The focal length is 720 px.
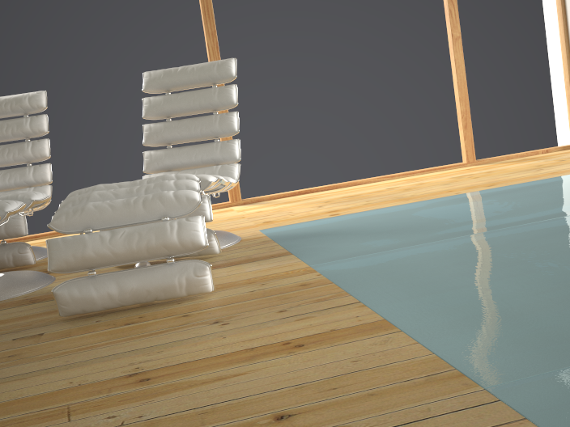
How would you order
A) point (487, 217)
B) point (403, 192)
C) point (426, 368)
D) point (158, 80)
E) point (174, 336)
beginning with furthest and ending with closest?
1. point (403, 192)
2. point (158, 80)
3. point (487, 217)
4. point (174, 336)
5. point (426, 368)

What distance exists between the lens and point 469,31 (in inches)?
216

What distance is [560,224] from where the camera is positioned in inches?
119

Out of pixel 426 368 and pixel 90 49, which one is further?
pixel 90 49

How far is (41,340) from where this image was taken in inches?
94.6

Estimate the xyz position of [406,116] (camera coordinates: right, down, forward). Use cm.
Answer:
(93, -75, 545)

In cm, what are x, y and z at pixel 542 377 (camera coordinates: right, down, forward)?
(55, 35, 154)

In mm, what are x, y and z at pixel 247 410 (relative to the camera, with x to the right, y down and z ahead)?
(-82, 431, 1602)

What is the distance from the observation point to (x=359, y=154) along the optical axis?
5.40 m

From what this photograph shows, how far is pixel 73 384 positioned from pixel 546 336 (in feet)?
4.01

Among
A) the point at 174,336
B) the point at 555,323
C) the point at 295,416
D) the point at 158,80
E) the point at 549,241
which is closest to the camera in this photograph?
the point at 295,416

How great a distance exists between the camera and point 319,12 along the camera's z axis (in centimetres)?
521

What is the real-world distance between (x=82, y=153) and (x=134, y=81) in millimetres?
616

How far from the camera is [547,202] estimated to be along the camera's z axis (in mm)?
3557

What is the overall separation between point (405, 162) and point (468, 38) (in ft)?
3.59

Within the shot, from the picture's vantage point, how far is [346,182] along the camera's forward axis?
5.40m

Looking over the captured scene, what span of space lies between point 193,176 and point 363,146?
8.51 ft

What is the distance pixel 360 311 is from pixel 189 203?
835 millimetres

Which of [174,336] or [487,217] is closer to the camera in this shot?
[174,336]

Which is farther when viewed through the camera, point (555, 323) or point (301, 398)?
point (555, 323)

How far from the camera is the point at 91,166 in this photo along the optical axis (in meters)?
4.98

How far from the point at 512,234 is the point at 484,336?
1.21 m

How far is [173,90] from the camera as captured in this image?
4093 millimetres
